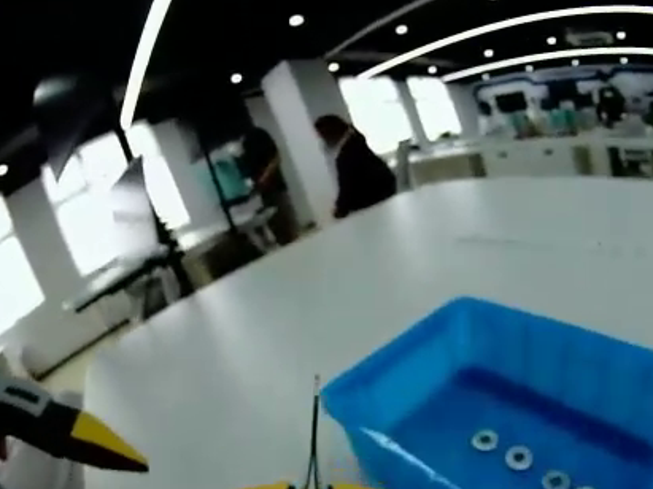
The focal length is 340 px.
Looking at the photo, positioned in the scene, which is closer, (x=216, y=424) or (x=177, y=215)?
(x=216, y=424)

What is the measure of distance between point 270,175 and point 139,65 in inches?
62.32

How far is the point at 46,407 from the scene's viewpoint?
0.403 feet

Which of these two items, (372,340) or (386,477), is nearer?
(386,477)

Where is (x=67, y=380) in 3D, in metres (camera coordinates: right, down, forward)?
(-2.641, 1.223, 2.459)

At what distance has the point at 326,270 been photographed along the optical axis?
546 mm

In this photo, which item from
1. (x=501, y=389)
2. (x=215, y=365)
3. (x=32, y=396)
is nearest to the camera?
(x=32, y=396)

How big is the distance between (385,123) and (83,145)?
4288 mm

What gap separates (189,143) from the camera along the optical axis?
1.877 m

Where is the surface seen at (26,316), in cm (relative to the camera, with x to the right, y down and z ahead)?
(-352.3, 60.7, 272.6)

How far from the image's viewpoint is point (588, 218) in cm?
43.3

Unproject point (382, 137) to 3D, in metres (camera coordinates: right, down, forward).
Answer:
(0.866, -1.708, 5.059)

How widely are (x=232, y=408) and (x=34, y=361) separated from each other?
4339mm

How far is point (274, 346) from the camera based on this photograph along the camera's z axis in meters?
0.343

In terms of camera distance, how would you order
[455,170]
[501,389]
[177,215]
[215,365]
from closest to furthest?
[501,389]
[215,365]
[455,170]
[177,215]

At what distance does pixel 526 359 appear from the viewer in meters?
0.169

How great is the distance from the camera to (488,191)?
2.621 ft

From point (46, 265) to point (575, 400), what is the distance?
4.386 meters

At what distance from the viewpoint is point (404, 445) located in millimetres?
166

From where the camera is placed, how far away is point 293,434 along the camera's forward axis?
0.674 feet

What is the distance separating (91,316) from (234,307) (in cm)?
383.9

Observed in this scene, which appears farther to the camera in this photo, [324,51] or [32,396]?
[324,51]

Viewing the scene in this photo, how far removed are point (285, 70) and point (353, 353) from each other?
411.7 cm
